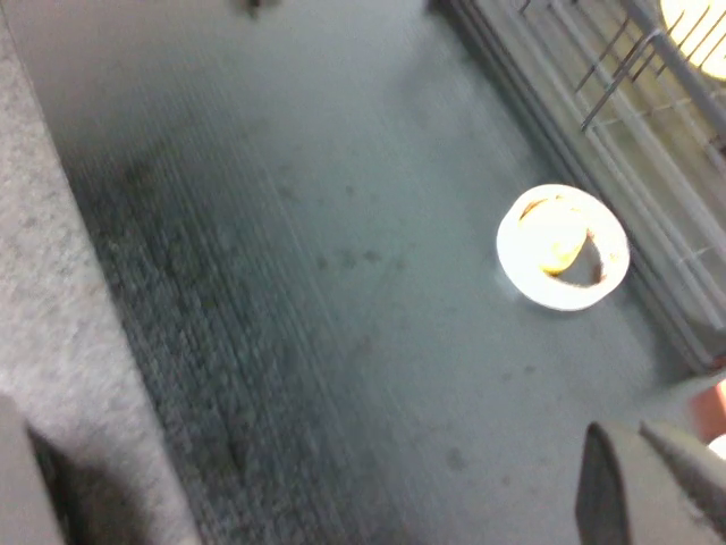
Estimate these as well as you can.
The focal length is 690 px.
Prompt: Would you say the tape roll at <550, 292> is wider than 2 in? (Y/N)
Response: Y

